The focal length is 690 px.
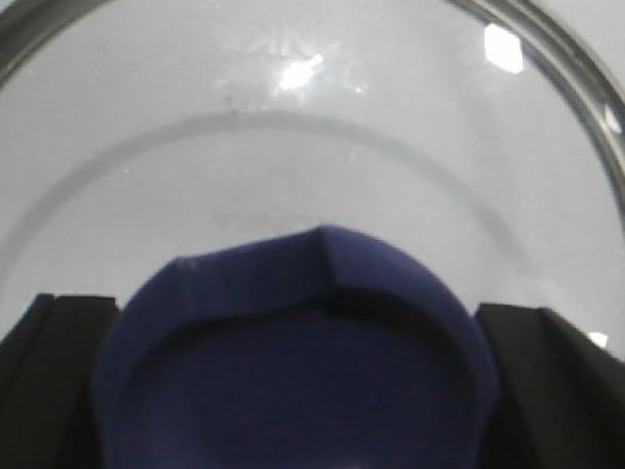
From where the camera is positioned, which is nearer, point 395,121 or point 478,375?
point 478,375

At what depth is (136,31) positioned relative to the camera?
19.1 cm

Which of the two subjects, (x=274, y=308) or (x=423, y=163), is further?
(x=423, y=163)

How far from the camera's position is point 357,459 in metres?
0.087

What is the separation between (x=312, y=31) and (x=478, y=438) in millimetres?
136

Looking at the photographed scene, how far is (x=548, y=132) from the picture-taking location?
0.201 metres

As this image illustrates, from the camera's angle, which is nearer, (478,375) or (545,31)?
(478,375)

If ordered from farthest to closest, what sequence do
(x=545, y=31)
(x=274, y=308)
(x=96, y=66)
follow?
(x=96, y=66) → (x=545, y=31) → (x=274, y=308)

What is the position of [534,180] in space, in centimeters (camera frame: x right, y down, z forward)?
(6.4, -1.6, 20.2)

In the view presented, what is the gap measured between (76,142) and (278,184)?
0.191 feet

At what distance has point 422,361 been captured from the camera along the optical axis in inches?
3.42

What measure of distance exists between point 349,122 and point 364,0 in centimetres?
3.5

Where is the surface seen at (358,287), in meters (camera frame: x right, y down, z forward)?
(0.005, 0.006, 0.082)

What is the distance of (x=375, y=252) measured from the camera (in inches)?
3.35

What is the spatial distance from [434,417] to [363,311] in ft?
0.055

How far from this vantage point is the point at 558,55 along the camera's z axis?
167 millimetres

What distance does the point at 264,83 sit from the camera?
0.195m

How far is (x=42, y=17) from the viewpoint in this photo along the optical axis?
14.4cm

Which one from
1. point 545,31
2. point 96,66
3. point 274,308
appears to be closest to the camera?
point 274,308

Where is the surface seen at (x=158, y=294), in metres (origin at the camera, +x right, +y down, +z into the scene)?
(-0.019, 0.007, 0.083)

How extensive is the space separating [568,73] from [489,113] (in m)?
0.034

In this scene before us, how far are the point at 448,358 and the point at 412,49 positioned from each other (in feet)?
0.429

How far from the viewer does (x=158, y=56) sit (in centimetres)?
19.2
